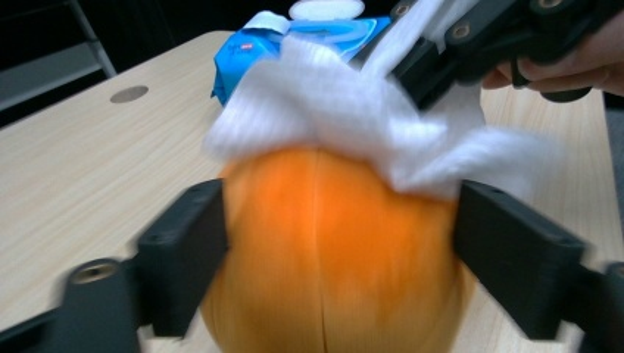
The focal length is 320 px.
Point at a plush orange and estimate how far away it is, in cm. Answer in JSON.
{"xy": [343, 280], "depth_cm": 8.9}
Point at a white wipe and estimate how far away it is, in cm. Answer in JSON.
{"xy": [308, 102], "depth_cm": 9.5}
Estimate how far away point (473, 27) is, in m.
0.10
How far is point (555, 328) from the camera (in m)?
0.07
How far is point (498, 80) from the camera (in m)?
0.17
